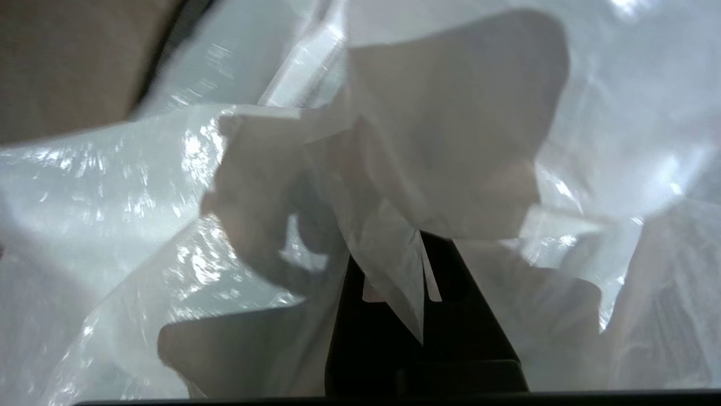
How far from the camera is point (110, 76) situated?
1.289 ft

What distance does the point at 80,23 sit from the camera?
0.392 metres

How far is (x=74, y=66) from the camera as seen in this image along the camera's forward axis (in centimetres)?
39.5

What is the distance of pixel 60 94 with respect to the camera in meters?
0.398

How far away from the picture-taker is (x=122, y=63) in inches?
15.40

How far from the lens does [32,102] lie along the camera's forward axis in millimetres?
401

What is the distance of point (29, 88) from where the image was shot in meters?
0.400

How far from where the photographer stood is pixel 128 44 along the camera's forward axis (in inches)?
15.33

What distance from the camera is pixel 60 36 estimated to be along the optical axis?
0.395 metres
